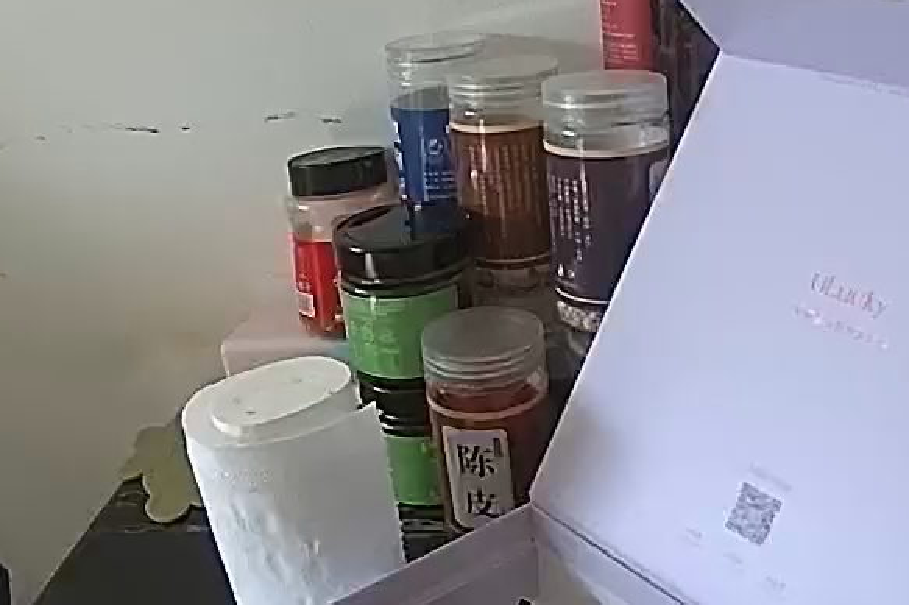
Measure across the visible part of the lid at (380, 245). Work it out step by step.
True size ≈ 6.5 cm
Opposite edges: (336, 251), (464, 235)
Size in the image = √((464 − 336)² + (251 − 235)²) = 129 px
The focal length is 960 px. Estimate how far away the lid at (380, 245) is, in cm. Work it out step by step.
Depth = focal length × true size / size in the image = 960 × 6.5 / 129 = 48.4 cm
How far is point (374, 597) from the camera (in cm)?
39.6
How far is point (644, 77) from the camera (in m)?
0.429
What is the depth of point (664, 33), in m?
0.464
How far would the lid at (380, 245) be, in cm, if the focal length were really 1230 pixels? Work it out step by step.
Depth = focal length × true size / size in the image = 1230 × 6.5 / 129 = 62.0 cm
